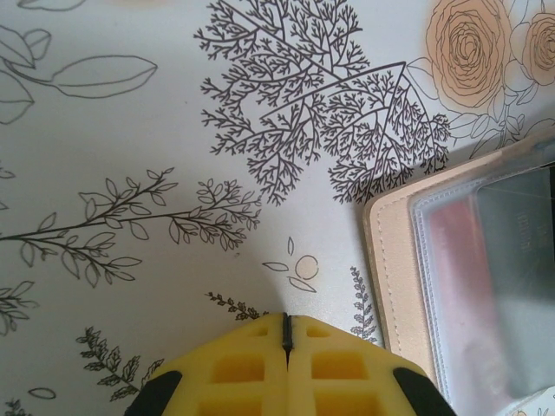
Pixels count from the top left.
I want the depth gap: how far behind point (237, 39) is point (425, 74)? Tell me briefly.
Seen from the camera, point (425, 74) lies further off than point (237, 39) by about 2.4 cm.

Along the viewing direction, how far away is point (103, 354)? Tell me briefly.
Along the camera's viewing axis, point (103, 354) is 7.7 cm out.

I'd like to know how much farther point (509, 279) is than point (284, 165) from where the camera is. Tell me briefly.
Seen from the camera, point (509, 279) lies further off than point (284, 165) by about 3.6 cm.

Now find how far point (124, 333) is from point (103, 354). Tell me briefly.
From point (103, 354) to point (124, 333) it is 0.6 cm.

If I'm looking through this camera, how far away is point (124, 333)? Tell me briefly.
Point (124, 333) is at a depth of 7.9 cm.

From the viewpoint of this shot, is point (290, 225) under 4 cm away? True or false?
False.

In the actual world, point (425, 74) is how far from point (509, 279)? Tell me briefly.
Taking depth into account, point (425, 74) and point (509, 279) are 8.3 cm apart.

